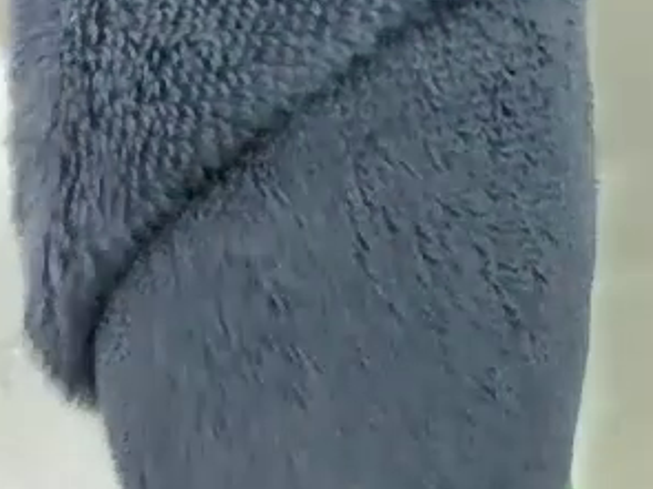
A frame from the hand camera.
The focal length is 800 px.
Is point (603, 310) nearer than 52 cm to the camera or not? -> Yes
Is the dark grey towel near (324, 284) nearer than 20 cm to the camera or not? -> Yes
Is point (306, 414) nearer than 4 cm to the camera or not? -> No
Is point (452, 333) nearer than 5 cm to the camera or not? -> No
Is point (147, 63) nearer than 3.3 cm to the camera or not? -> No
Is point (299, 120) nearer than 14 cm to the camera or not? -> Yes
